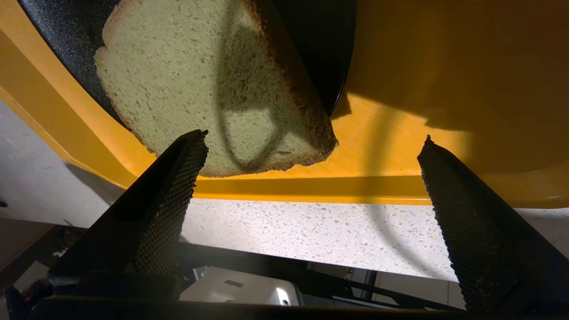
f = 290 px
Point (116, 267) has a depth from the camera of 0.06 m.
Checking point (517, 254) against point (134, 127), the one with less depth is point (517, 254).
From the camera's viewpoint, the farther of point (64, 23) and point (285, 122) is point (64, 23).
